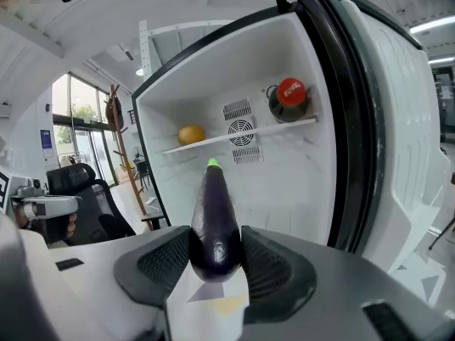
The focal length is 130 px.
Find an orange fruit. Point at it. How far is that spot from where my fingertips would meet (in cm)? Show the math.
Where the fingertips would meet: pixel (207, 223), depth ≈ 10.7 cm
Orange fruit: pixel (191, 135), depth ≈ 35.8 cm
Ahead = object depth - fingertip depth = 35.8 - 10.7 = 25.1 cm
Right of the fingertips ≈ -6.0 cm
Down from the fingertips ≈ -13.3 cm
Distance = √(ahead² + right² + down²) = √(25.1² + (-6.0)² + (-13.3)²) = 29.0 cm
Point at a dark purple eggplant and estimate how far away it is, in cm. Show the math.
Pixel: (216, 217)
Edges: (191, 224), (235, 217)
Size in the image = √((235 - 191)² + (224 - 217)²) = 45 px
Actual size ≈ 3.9 cm
Depth = focal length · actual size / size in the image = 130 · 3.9 / 45 = 11.3 cm
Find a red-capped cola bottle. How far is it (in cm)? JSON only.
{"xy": [289, 100], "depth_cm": 11.7}
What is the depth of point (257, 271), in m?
0.074
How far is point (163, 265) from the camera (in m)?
0.068
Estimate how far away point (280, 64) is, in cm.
23.0
